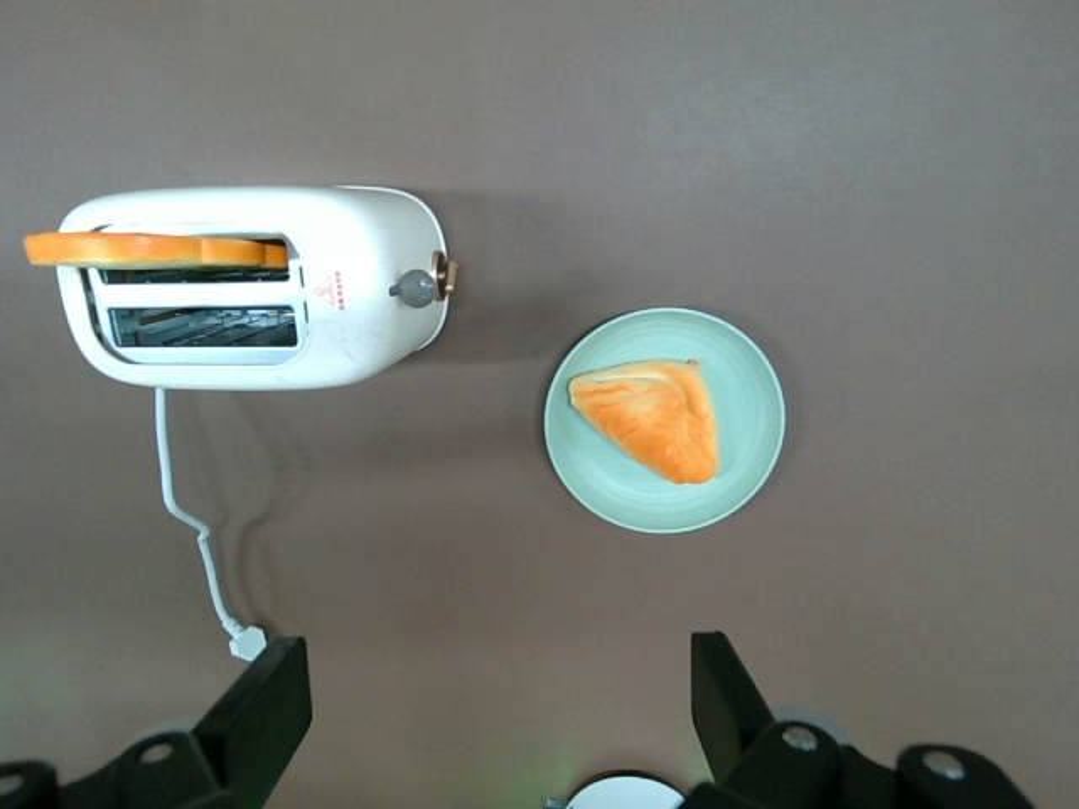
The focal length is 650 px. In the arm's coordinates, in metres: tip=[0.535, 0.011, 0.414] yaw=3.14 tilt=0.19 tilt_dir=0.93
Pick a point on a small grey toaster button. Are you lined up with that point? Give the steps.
Small grey toaster button: pixel (413, 290)
Going straight down, the gripper lands at: (591, 336)
Offset right in the image ≈ -0.104 m
Offset up in the image ≈ 0.053 m
Image right, in the arm's axes = (cos(yaw), sin(yaw)) = (cos(3.14), sin(3.14)) = (-1.000, 0.002)
Image up, in the arm's axes = (-sin(yaw), cos(yaw)) = (-0.002, -1.000)
Move = offset right × image right + offset up × image up = -0.104 × (-1.000, 0.002) + 0.053 × (-0.002, -1.000) = (0.104, -0.053) m
Goal = tip + move = (0.535, 0.011) + (0.104, -0.053) = (0.639, -0.042) m
Length of the move = √(0.104² + (-0.053)²) = 0.117 m
Lined up (within 0.02 m)? 0.117 ≥ 0.02, so no
